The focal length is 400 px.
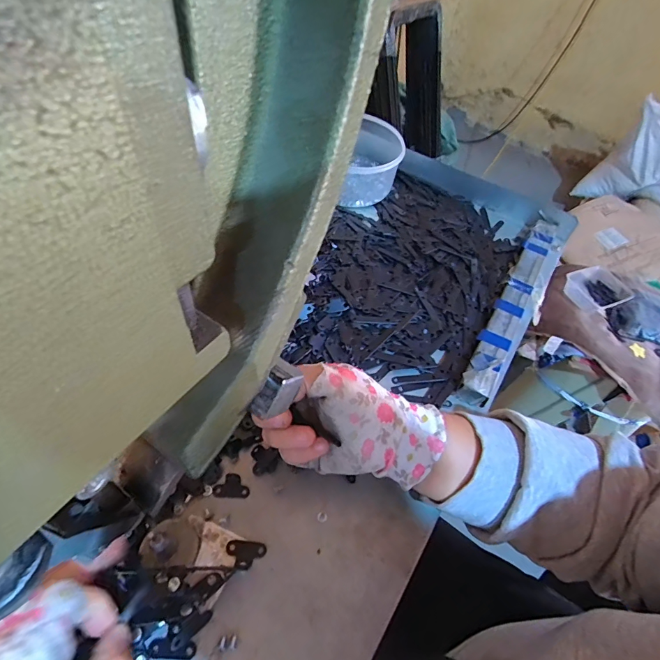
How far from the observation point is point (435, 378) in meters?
0.406

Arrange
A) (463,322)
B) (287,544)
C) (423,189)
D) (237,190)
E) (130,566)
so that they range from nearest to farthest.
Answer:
(237,190), (130,566), (287,544), (463,322), (423,189)

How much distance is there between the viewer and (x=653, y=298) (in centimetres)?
93.0

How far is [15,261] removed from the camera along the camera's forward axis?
0.204ft

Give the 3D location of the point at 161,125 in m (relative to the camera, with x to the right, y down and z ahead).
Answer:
(-0.031, -0.038, 0.075)

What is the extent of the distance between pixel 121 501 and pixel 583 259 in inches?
77.44

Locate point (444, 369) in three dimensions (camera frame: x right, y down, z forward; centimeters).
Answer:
(11.7, 4.0, 41.1)

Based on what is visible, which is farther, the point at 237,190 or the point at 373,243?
the point at 373,243

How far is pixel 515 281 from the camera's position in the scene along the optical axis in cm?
48.4

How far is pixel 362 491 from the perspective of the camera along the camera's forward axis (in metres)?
0.335

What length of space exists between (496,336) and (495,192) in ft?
0.962

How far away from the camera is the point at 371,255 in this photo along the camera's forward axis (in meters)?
0.509

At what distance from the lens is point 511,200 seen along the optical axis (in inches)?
23.81

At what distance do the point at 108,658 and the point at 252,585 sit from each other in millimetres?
100

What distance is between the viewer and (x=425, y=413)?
305 mm

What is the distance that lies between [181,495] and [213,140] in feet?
0.932

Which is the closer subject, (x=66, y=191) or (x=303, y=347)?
(x=66, y=191)

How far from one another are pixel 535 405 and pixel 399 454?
0.830 metres

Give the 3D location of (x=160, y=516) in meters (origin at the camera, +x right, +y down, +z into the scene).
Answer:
(-0.132, 0.145, 0.313)

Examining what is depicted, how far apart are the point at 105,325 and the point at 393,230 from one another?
0.501 metres

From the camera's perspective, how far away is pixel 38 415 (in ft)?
0.262

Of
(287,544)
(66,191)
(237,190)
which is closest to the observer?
(66,191)
